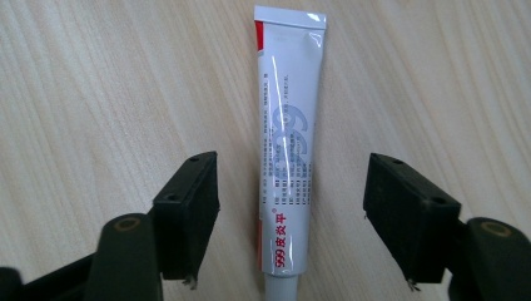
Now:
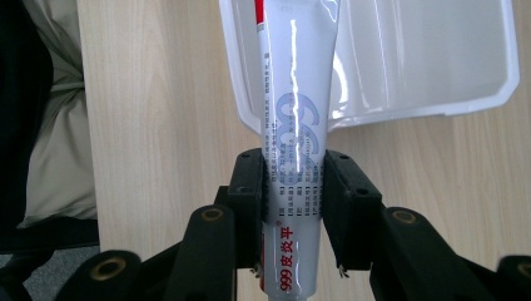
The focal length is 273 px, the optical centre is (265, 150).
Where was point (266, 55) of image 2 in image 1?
moved
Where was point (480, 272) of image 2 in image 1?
on the gripper
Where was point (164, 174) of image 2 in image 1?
[55, 54]
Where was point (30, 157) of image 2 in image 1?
out of view
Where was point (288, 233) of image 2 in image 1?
moved
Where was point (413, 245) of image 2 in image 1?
on the gripper
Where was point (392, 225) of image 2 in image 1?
on the gripper
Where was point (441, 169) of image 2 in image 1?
out of view
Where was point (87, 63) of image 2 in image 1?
out of view
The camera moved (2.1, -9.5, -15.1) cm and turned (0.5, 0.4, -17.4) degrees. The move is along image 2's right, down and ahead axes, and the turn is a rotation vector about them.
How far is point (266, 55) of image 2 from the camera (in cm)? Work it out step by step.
In image 1: it moved, so can't triangulate
Depth by eye ≈ 8.9 cm
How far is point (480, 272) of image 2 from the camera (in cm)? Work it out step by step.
In image 1: it moves with the camera, so can't triangulate
Depth by eye ≈ 6.1 cm
